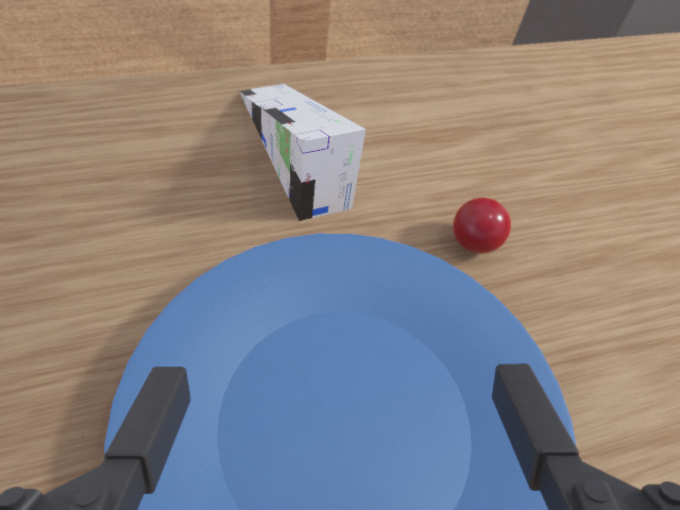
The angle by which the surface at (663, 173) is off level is 0°.
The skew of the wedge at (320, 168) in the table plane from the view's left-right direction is 68°.
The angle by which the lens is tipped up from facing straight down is 37°.
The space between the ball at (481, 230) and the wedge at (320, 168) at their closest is 7.1 centimetres.
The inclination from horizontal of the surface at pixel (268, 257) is 18°.
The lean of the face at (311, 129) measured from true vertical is 65°.
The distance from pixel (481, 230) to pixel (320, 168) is 11.1 centimetres.
